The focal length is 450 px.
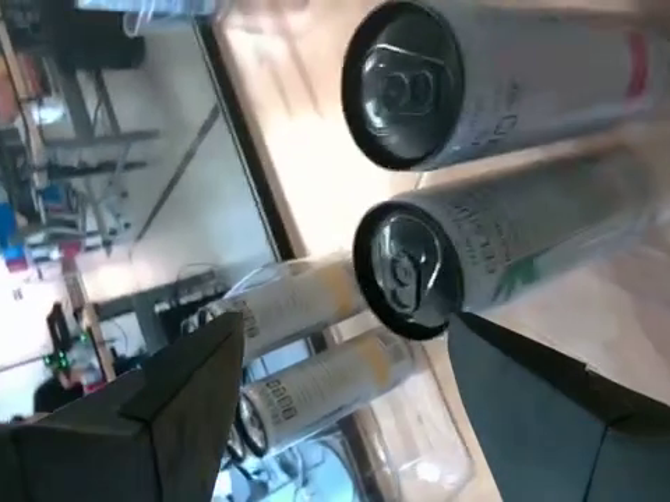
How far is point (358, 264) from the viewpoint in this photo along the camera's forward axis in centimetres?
18.1

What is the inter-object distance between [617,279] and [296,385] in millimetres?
224

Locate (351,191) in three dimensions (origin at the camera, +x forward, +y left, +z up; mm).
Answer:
(431, -14, 56)

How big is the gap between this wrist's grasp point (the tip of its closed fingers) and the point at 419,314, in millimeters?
60

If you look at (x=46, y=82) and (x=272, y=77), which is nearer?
(x=272, y=77)

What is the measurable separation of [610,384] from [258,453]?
31.0 cm

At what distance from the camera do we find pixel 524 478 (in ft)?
0.255

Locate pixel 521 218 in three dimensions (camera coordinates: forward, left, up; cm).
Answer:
(16.4, -6.6, 1.2)

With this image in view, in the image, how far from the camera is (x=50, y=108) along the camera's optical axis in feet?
10.140

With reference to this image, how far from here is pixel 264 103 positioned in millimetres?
514

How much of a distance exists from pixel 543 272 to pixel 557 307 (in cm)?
14.2

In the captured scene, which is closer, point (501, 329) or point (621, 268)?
point (501, 329)

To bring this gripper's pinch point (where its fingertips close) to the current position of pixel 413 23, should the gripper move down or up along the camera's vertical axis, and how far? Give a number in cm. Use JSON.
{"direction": "up", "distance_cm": 8.9}

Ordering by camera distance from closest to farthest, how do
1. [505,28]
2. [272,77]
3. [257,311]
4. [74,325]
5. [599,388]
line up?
[599,388]
[505,28]
[257,311]
[272,77]
[74,325]

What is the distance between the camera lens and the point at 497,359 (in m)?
0.085

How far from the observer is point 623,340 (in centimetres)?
26.7

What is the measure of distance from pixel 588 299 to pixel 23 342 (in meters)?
3.822

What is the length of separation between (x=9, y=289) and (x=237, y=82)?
3.479 metres

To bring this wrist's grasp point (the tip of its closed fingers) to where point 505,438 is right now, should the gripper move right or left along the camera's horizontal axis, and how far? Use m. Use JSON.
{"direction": "right", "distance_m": 0.026}

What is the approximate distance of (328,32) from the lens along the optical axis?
0.403 metres

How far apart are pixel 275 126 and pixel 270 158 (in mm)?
43

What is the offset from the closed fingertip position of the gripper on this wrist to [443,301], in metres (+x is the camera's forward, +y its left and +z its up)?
(0.045, -0.032, 0.003)

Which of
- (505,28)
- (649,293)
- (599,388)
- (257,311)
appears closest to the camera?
(599,388)

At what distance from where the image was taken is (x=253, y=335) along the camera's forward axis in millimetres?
348

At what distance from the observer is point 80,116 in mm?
3203

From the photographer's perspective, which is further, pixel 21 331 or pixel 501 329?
pixel 21 331

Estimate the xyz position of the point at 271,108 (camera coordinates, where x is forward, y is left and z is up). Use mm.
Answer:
(506, 72, 161)
